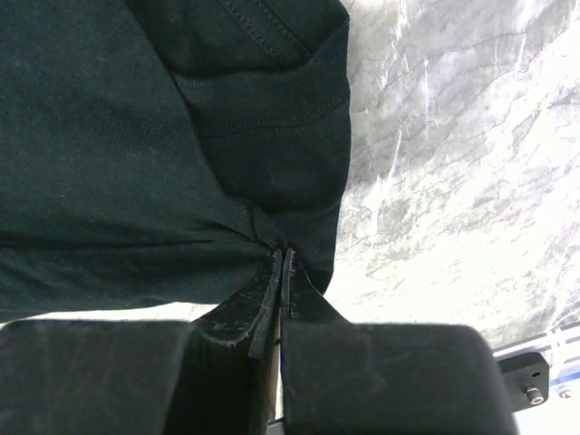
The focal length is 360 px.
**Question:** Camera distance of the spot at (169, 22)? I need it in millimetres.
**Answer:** Maybe 116 mm.

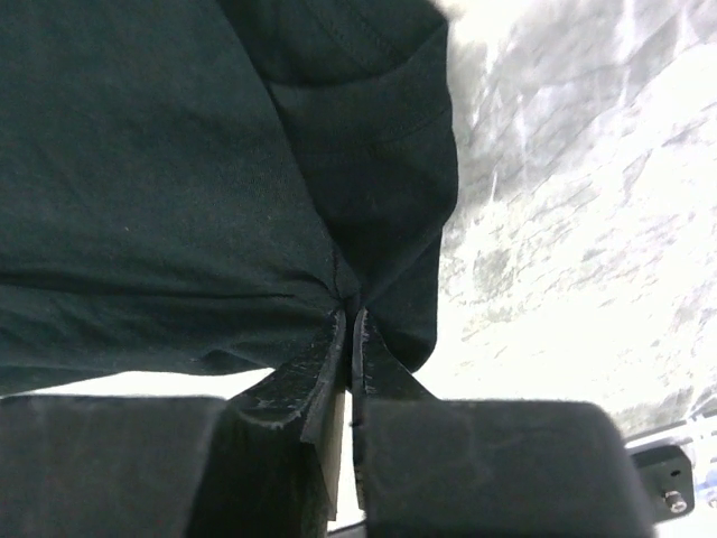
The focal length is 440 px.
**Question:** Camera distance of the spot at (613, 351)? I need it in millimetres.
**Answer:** Maybe 222 mm.

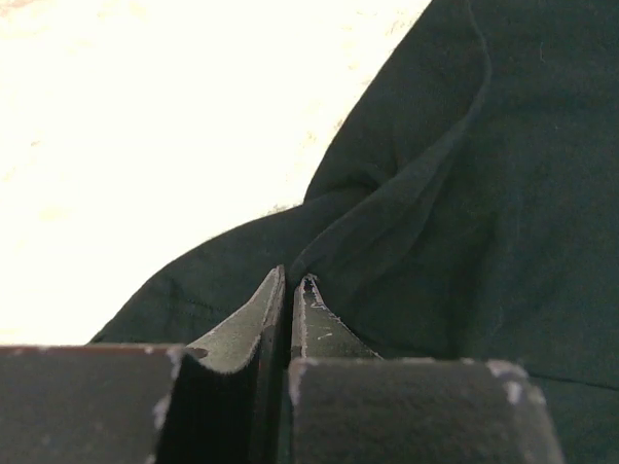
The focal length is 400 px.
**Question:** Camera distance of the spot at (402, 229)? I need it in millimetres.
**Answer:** Maybe 219 mm.

